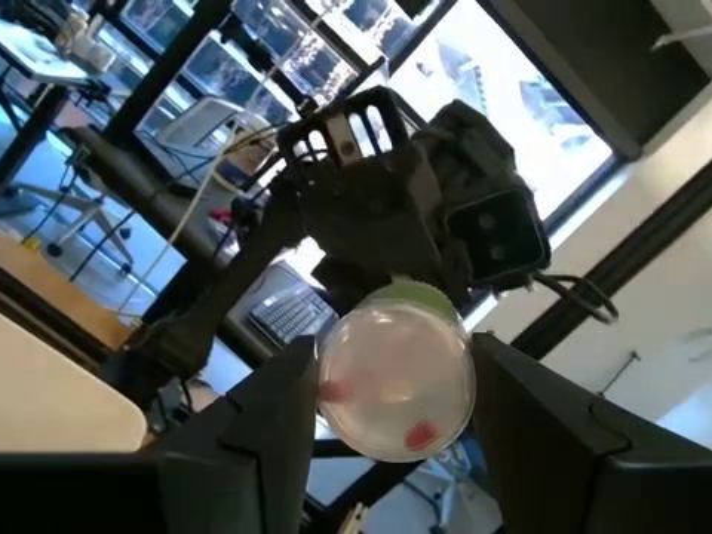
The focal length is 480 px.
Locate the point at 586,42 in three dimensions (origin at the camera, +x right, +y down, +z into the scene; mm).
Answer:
(1430, -1397, 3032)

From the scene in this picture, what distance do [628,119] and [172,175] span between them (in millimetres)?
3192

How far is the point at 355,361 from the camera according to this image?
0.324 feet

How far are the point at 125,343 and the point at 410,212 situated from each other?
27.04 inches

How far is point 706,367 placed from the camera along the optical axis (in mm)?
3004

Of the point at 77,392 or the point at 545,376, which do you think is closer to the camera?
the point at 545,376

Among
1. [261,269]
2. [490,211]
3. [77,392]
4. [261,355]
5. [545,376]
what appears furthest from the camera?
[261,355]

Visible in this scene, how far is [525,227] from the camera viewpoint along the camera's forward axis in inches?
10.34

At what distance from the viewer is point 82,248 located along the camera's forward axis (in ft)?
7.948

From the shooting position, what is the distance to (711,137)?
3.087 m

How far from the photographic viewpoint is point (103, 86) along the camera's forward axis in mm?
1998

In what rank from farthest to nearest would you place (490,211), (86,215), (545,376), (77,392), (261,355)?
(86,215)
(261,355)
(77,392)
(490,211)
(545,376)

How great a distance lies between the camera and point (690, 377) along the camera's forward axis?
303.2 centimetres

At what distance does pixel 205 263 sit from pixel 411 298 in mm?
920

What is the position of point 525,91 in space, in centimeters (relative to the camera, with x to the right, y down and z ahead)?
(115.6, -120.2, 332.7)

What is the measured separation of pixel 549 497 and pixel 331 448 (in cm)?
68.1

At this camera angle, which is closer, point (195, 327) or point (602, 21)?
point (195, 327)

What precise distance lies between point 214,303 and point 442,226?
45.2cm

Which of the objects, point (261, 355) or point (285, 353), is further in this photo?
point (261, 355)

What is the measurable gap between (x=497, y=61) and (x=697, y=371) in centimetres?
235.0

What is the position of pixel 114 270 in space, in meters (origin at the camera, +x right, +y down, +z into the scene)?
(-1.278, 0.020, 2.479)

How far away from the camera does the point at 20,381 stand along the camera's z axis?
36.8cm

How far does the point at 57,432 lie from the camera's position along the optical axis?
0.383 m
